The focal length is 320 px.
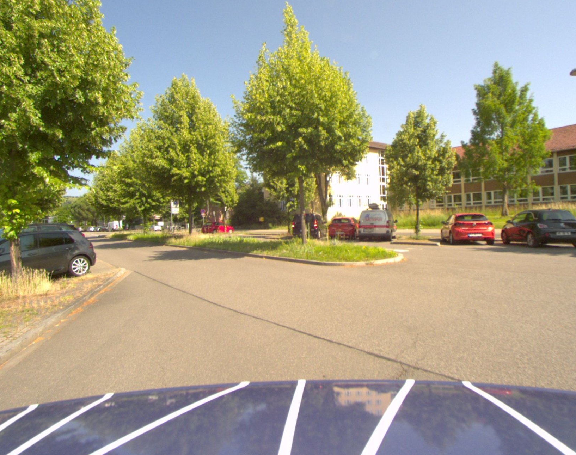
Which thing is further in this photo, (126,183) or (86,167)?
(126,183)

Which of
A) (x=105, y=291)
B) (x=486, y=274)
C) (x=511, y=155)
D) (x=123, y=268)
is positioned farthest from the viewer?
(x=511, y=155)

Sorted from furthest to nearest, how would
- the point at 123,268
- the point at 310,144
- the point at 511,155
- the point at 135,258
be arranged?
the point at 511,155, the point at 135,258, the point at 123,268, the point at 310,144

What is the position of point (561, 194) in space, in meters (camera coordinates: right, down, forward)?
(34.25, -4.15, 38.46)

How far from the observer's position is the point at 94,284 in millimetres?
8658

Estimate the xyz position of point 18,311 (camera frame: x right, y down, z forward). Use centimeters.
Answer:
(-503, 156, 631)

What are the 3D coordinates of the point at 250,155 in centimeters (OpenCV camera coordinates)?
(-123, -241, 1081)

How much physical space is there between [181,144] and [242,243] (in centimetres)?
674

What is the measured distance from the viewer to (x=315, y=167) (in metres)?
10.9

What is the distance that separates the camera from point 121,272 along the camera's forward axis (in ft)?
33.9

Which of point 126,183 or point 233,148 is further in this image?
point 126,183

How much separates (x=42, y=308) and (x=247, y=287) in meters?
3.92

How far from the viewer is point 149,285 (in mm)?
8653

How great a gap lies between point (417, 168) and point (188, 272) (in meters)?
11.4

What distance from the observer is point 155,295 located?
749 centimetres

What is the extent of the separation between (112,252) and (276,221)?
24421mm

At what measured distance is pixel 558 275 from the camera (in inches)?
266

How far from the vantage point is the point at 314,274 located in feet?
28.0

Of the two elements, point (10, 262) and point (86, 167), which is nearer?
point (86, 167)

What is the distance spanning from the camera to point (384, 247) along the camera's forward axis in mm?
15019

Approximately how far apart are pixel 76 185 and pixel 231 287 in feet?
14.6

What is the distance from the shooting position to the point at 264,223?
4267cm

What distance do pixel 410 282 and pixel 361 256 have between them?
2736 millimetres
